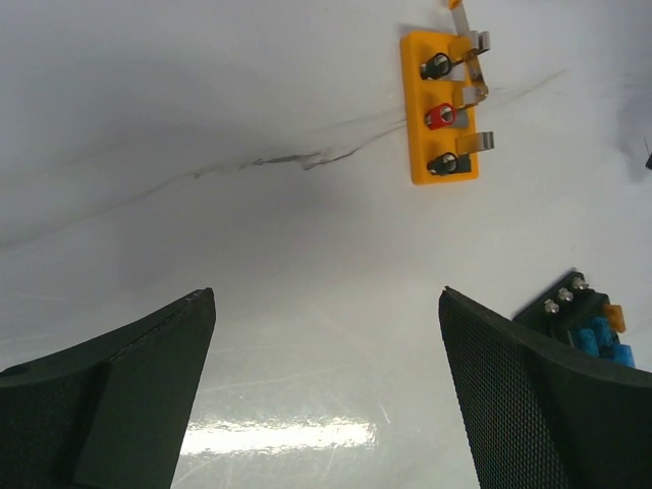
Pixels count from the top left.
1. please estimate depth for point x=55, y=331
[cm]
14.9 cm
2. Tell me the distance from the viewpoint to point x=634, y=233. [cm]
29.9 cm
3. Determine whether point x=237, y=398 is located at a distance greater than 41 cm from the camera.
No
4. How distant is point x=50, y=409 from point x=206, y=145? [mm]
123 mm
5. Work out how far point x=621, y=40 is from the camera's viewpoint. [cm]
27.6 cm
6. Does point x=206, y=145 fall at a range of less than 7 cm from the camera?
No
